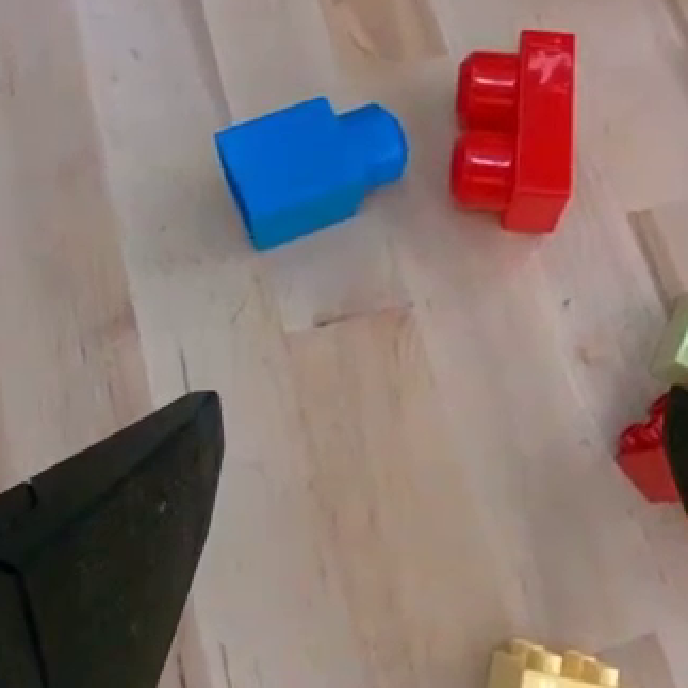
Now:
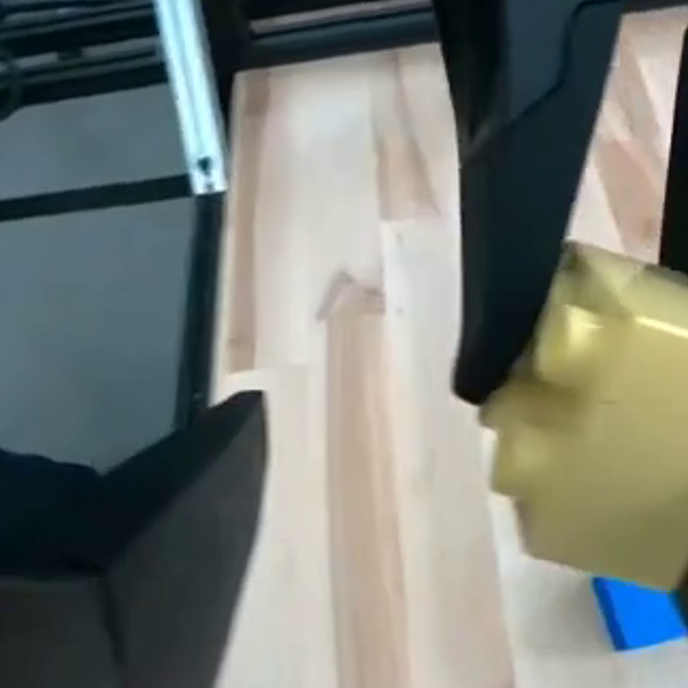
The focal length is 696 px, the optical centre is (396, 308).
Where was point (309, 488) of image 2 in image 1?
out of view
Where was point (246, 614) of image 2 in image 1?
out of view
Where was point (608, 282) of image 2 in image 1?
moved
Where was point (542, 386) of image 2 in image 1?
moved
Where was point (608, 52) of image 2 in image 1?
moved
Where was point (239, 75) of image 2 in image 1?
out of view
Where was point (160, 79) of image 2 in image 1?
out of view
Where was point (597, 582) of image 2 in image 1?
[223, 164]
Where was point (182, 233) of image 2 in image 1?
out of view
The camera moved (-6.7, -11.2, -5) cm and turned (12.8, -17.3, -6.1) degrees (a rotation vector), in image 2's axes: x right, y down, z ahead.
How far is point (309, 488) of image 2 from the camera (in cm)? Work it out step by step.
Same point in image 1: out of view, so can't triangulate
Depth by eye ≈ 34.2 cm
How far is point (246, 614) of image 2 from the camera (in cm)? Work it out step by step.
Same point in image 1: out of view, so can't triangulate
Depth by eye ≈ 31.7 cm
